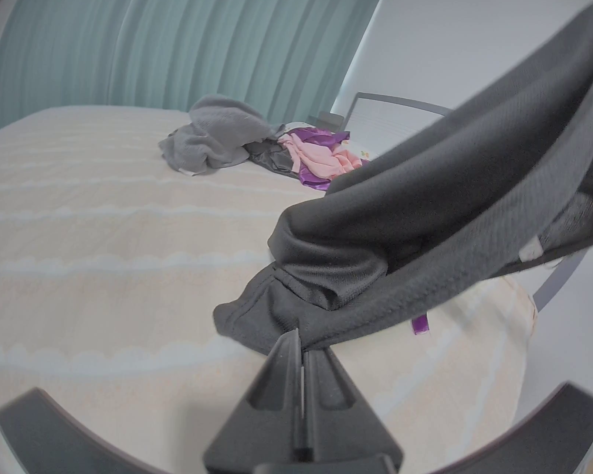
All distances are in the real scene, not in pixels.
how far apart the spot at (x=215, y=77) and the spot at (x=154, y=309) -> I'd say 155.0 centimeters.
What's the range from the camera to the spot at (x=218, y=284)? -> 13.8 centimeters.
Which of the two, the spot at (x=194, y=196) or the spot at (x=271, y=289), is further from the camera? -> The more distant is the spot at (x=194, y=196).
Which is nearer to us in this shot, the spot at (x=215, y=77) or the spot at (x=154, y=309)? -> The spot at (x=154, y=309).
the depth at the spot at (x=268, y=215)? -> Somewhere near 24.4 centimeters.
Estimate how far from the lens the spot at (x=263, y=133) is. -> Roughly 38.0 centimeters.
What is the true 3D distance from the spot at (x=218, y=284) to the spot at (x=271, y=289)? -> My estimate is 4.2 centimeters.
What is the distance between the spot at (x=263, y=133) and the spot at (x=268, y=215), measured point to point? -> ~24.0 centimeters
